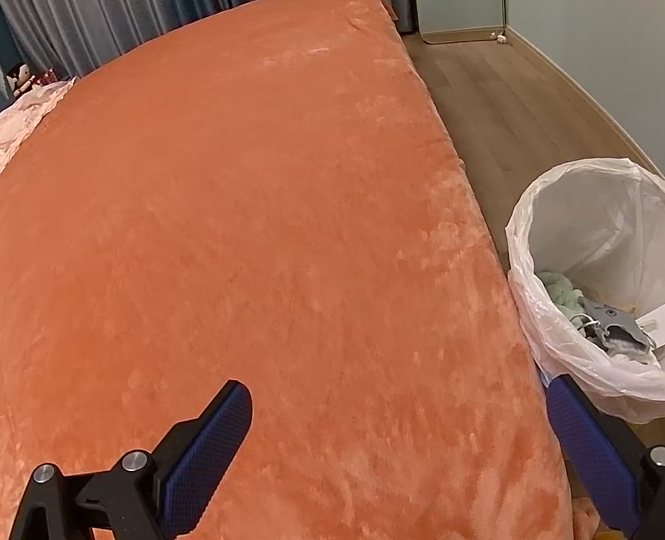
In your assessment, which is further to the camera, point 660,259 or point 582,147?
point 582,147

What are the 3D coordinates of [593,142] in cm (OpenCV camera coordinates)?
(89.7, -46.2, 103.4)

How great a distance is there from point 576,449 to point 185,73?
1003mm

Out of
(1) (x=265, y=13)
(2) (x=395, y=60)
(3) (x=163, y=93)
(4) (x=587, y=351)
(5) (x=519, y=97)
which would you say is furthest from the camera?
(5) (x=519, y=97)

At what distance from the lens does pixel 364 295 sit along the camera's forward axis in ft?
1.024

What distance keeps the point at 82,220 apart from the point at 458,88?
1.417 metres

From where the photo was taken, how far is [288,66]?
0.644 metres

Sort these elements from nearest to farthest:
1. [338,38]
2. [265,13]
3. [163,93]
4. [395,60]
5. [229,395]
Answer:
[229,395] < [395,60] < [338,38] < [163,93] < [265,13]

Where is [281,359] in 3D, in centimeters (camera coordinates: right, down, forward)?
(-4.2, 7.2, 29.6)

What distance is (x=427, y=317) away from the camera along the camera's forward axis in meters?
0.287

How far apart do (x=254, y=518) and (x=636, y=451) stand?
0.252 meters

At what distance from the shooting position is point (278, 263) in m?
0.356

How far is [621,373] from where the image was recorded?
0.183 metres

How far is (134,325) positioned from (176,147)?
1.080 ft

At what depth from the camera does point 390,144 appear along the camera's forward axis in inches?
16.81

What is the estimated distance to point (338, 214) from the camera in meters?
0.374

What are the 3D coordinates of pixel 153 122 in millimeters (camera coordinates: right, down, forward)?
(-373, -293, 662)

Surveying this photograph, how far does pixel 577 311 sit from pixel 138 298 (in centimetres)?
48.9

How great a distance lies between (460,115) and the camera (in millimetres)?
1245

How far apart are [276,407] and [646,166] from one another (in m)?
1.264

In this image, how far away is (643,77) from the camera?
29.45 inches

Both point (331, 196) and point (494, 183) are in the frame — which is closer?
point (331, 196)

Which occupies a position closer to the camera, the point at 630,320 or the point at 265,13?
the point at 630,320
